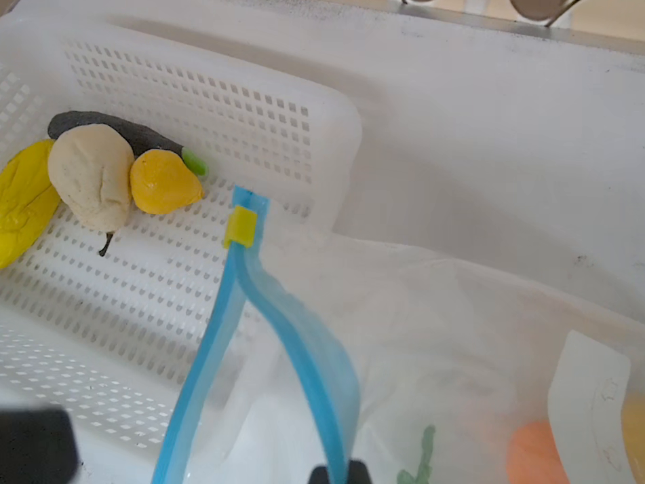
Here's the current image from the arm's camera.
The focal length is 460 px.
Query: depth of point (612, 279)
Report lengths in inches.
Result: around 14.2 inches
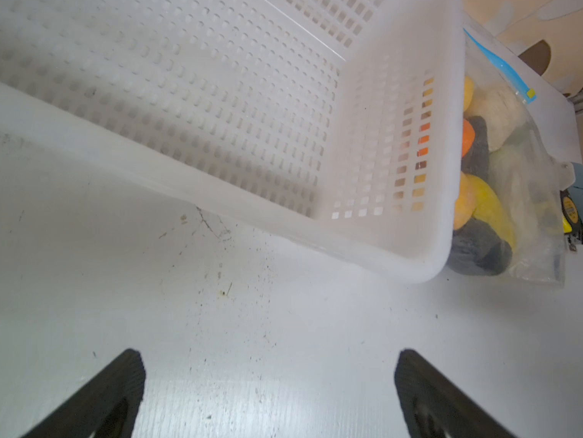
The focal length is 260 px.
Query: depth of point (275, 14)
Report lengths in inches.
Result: around 10.1 inches
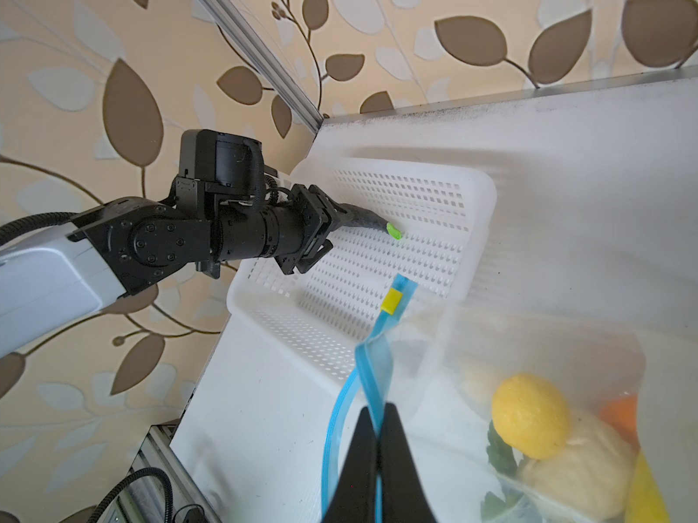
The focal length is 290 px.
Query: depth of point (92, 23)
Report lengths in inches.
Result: around 18.7 inches
